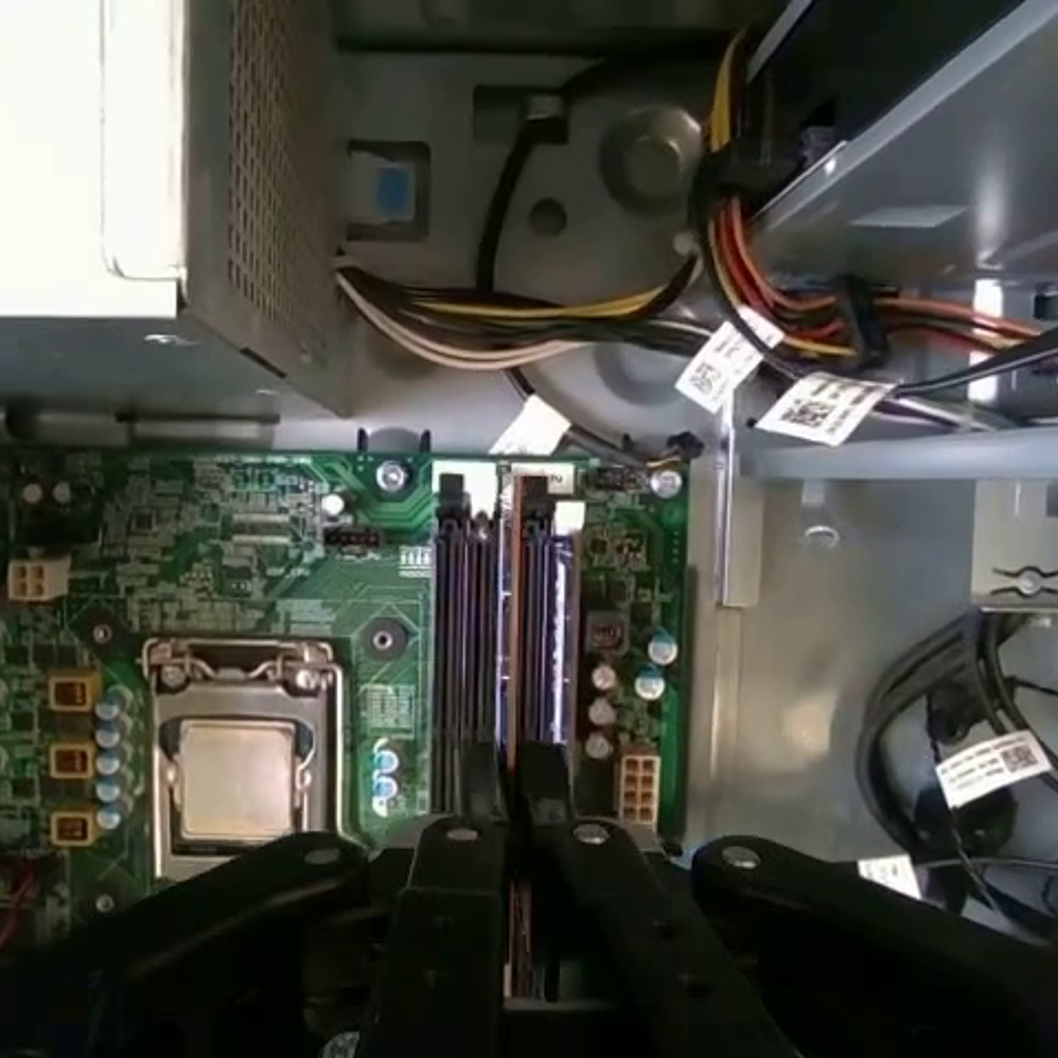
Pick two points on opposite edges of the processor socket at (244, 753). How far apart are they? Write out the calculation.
Physical size ≈ 4.9 cm
Endpoints: (154, 759), (337, 748)
Apparent size = √((337 - 154)² + (759 - 748)²) = 183 px
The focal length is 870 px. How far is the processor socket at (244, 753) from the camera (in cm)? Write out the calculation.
Distance = focal length × physical size / apparent size = 870 × 4.9 / 183 = 23.3 cm
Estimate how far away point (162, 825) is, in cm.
23.2
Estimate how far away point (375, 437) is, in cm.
23.7
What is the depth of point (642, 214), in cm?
23.6
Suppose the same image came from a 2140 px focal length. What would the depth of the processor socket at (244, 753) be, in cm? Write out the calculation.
Distance = focal length × physical size / apparent size = 2140 × 4.9 / 183 = 57.3 cm
